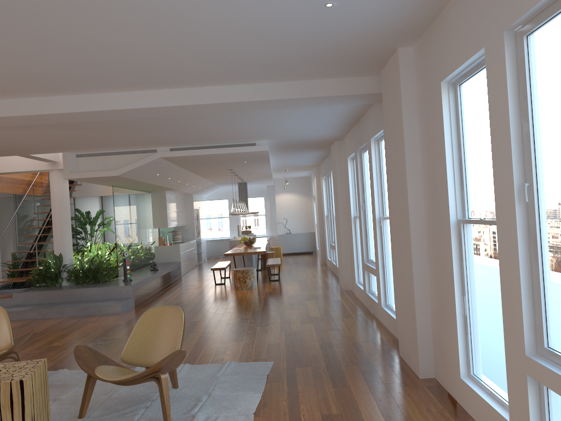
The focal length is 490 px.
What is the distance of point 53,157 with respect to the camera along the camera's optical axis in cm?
898

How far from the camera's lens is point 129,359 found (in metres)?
3.98

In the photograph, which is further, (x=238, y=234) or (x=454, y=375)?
(x=238, y=234)

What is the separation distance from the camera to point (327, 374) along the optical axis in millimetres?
4345

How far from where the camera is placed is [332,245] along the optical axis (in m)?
11.5

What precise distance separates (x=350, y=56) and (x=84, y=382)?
12.6 ft

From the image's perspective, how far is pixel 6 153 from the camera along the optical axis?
774 centimetres

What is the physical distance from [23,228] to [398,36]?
32.9 ft

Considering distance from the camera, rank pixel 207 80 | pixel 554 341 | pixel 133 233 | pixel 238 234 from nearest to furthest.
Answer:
pixel 554 341 < pixel 207 80 < pixel 133 233 < pixel 238 234

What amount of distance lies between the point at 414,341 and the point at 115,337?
12.9 ft

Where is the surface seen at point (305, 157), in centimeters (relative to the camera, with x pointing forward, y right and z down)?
(1100, 56, -121)

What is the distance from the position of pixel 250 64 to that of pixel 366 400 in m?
2.95

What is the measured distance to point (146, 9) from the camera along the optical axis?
305 cm

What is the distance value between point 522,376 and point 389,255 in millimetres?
3342

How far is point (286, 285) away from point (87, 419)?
6383 millimetres

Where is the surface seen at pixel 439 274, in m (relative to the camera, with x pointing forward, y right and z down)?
(3.80, 1.24, 0.50)

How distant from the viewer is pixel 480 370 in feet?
10.8

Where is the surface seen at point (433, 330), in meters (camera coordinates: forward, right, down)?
(4.05, 1.28, 1.00)

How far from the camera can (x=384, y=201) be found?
20.0ft

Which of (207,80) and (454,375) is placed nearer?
(454,375)

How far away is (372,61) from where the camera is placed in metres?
4.45

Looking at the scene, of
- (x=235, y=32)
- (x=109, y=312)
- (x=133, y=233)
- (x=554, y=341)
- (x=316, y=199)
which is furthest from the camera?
(x=316, y=199)
